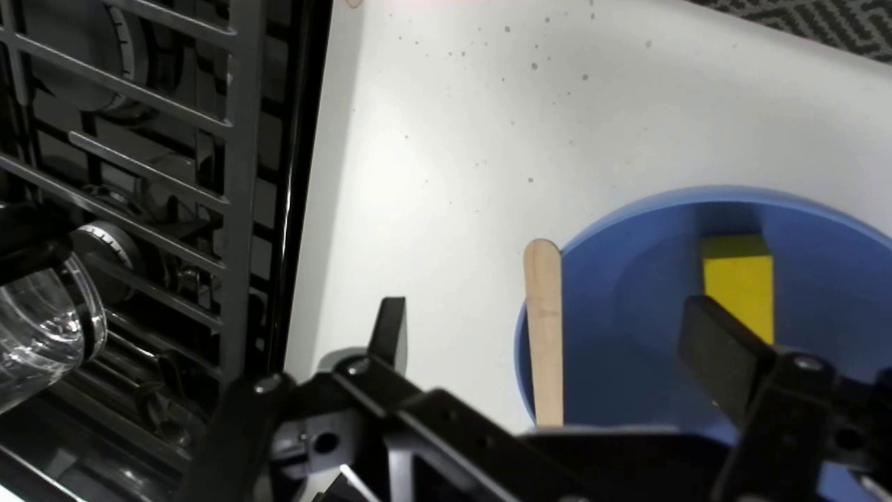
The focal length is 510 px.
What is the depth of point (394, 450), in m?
0.096
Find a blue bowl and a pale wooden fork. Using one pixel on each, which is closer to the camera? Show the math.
Blue bowl: at (627, 307), depth ≈ 28.9 cm
Pale wooden fork: at (542, 272), depth ≈ 22.3 cm
Compare the depths: 22.3 < 28.9
Closer to the camera: pale wooden fork
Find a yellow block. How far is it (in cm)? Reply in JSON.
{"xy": [742, 289], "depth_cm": 23.6}
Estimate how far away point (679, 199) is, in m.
0.245
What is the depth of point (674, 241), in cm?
26.6
